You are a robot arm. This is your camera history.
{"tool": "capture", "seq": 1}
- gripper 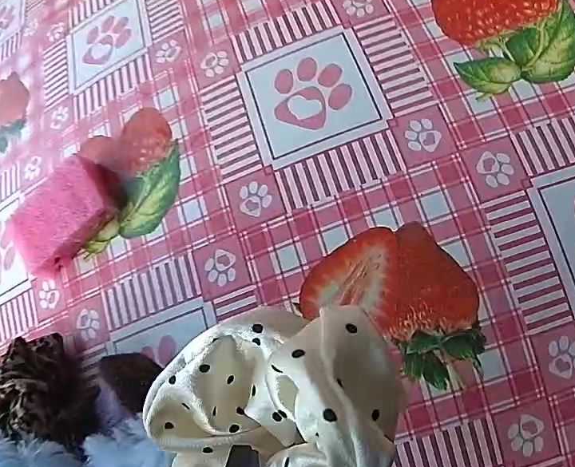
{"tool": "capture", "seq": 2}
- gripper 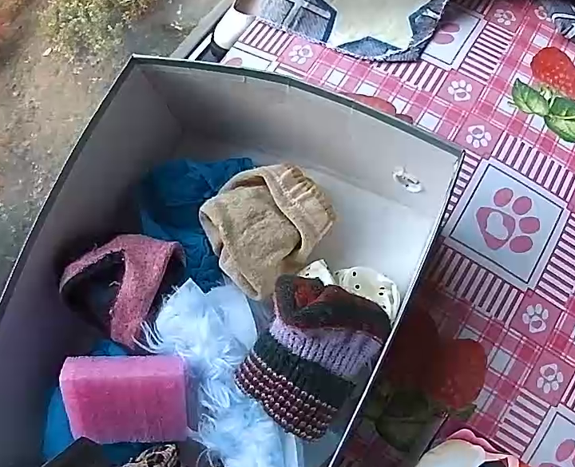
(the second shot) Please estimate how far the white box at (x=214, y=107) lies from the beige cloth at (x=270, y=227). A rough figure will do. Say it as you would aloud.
ten centimetres
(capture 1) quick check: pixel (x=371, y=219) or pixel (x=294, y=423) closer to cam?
pixel (x=294, y=423)
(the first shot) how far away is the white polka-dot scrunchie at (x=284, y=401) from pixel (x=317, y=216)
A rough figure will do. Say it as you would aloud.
fifteen centimetres
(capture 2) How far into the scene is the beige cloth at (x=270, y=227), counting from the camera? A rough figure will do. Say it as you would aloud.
twenty-eight centimetres
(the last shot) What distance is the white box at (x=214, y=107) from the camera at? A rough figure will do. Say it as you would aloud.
thirty-two centimetres
